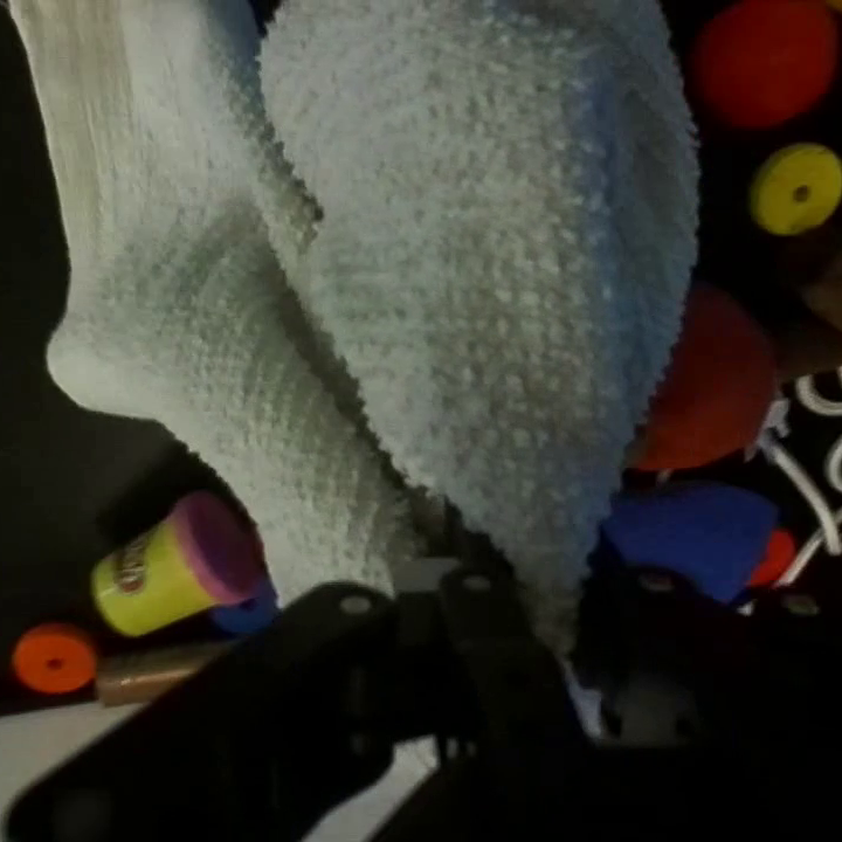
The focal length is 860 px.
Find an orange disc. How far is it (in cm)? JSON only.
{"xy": [53, 660], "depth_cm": 40.9}
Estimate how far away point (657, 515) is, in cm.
35.5
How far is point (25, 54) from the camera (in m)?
0.283
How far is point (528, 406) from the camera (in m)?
0.144
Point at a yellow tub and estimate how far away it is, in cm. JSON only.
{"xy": [146, 586], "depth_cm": 35.4}
